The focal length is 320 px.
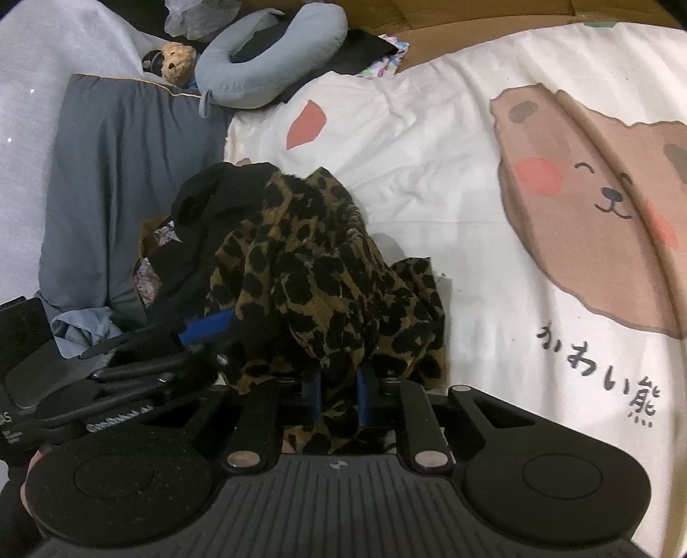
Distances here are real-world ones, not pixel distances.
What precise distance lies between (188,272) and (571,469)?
1.382 feet

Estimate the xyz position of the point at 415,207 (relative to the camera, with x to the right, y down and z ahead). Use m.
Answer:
(0.060, -0.078, 0.266)

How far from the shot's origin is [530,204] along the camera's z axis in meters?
0.185

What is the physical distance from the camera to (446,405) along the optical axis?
3.36 inches

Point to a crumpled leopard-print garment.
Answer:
(309, 266)

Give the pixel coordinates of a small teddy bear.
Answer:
(174, 65)

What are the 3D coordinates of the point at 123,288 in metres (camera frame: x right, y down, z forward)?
(-0.438, -0.017, 0.512)

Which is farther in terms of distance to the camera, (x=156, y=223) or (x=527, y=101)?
(x=156, y=223)

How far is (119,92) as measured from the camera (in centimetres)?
36.7

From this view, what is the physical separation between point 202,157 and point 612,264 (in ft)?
1.902

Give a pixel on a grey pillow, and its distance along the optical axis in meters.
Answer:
[120,171], 0.428 meters

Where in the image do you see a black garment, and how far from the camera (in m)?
(205, 201), 0.374 m

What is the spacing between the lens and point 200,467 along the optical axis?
0.166 ft

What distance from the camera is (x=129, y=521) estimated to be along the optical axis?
33 millimetres

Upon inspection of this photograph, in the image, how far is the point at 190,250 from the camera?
1.245 feet

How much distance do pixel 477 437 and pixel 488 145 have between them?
24.0cm

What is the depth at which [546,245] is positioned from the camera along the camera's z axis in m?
0.172

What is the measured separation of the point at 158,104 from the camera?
1.329 feet

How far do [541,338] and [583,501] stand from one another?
0.148m

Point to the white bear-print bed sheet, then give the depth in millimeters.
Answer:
[430, 141], 271 millimeters

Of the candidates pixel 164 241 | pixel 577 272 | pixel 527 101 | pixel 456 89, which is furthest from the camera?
pixel 164 241

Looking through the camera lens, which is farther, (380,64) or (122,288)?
(122,288)
